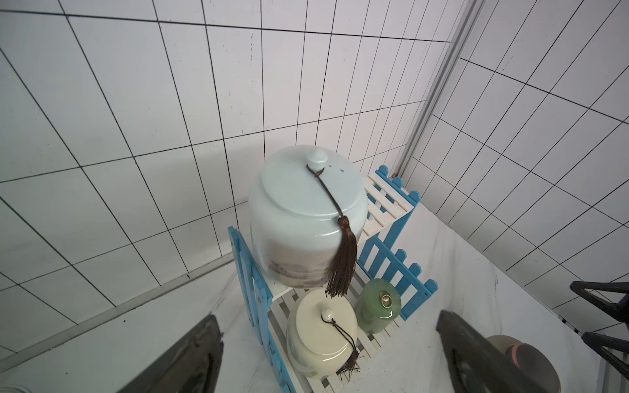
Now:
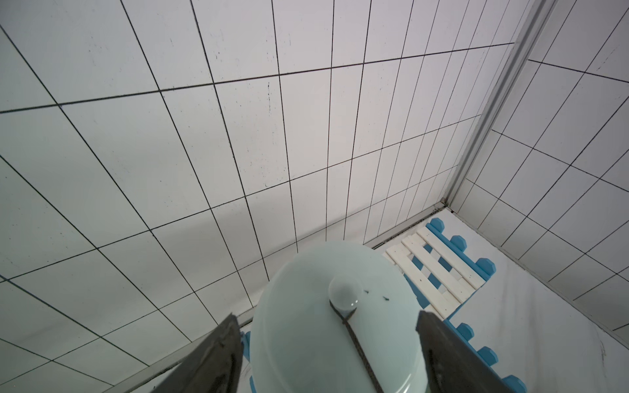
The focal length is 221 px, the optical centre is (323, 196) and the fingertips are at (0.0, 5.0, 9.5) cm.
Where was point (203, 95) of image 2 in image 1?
[195, 34]
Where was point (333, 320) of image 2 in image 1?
[309, 175]
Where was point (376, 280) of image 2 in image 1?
[337, 162]
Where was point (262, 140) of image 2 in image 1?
[243, 86]
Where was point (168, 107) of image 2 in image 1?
[163, 38]
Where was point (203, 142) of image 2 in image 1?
[191, 78]
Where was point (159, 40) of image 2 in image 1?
out of view
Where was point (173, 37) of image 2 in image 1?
out of view
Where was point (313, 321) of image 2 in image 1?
[296, 176]
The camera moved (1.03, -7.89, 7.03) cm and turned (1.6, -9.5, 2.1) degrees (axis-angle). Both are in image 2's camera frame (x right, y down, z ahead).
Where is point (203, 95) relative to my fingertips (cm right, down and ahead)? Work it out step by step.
Same point in image 1: (195, 34)
Lens distortion: small, but non-square pixels can throw off triangulation
Estimated depth ~ 24.5 cm
Right of the camera ~ -13.4 cm
Down from the camera ~ -10.6 cm
From the fingertips = (right, down, depth) - fingertips = (-13.4, -10.6, 24.5) - (0.0, 5.0, 9.5) = (-13.4, -15.6, 15.0) cm
Would closing now pinch that exact spot? no
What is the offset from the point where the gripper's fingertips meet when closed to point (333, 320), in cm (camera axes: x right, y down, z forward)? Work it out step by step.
Same point in image 1: (309, 175)
Lens distortion: small
Without the rotation = (309, 175) rotated by (-1.6, 9.5, -2.1) degrees = (345, 181)
Parallax in y = 181 - 320 = -139 px
Pixels from centre = 181 - 196 = -15 px
Depth = (focal length * move down - pixels from centre * move ahead) / parallax = (221 * (-7.89) - (-15) * 7.03) / (-139) = (-1743.69 - (-105.45)) / (-139) = -1638.24 / (-139) = 11.8 cm
Right of the camera ~ 0.5 cm
Down from the camera ~ 6.2 cm
From the fingertips = (right, down, depth) - fingertips = (0.5, 6.2, 11.8) - (0.0, 5.0, 9.5) = (0.5, 1.2, 2.3) cm
Would closing now pinch that exact spot? no
